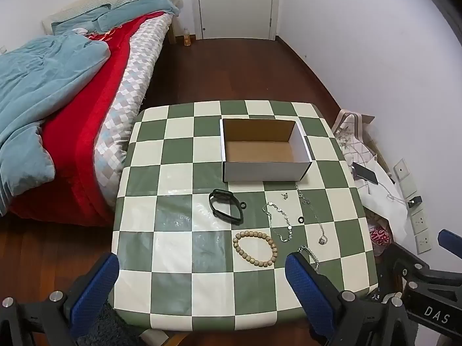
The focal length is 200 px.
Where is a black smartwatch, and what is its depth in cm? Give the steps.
Location: (222, 195)
Opposite edges: (209, 199), (242, 212)
Apparent size = √((242 − 209)² + (212 − 199)²) = 35 px
Physical size ≈ 7.4 cm
Distance = focal length × physical size / apparent size = 200 × 7.4 / 35 = 42.3 cm
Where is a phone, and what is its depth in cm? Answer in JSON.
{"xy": [361, 172], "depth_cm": 67.7}
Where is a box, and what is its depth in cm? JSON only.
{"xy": [262, 150], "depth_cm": 46.1}
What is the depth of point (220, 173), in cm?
44.1
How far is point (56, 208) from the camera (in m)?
0.589
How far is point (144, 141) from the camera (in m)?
0.504
